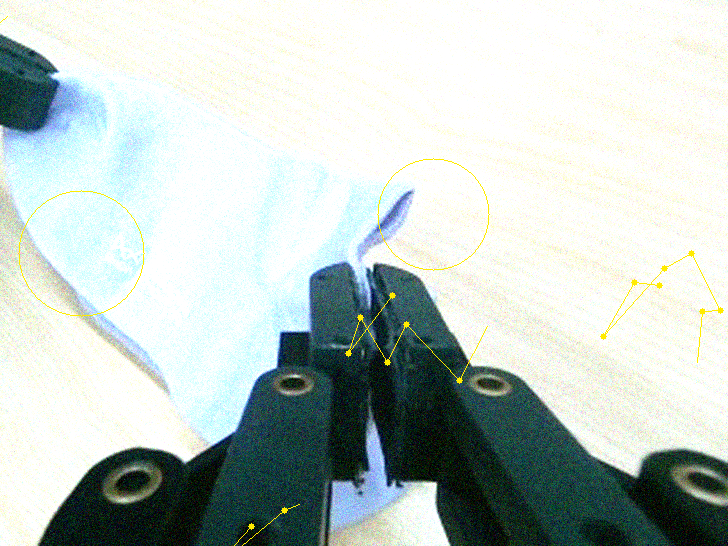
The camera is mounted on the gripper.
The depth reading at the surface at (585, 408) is 16.9 cm.
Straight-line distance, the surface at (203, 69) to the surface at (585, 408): 25.5 cm.
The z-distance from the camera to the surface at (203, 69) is 27.7 cm.
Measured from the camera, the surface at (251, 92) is 26.4 cm away.
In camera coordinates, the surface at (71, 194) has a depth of 16.8 cm.
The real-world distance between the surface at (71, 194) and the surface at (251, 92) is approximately 12.6 cm.
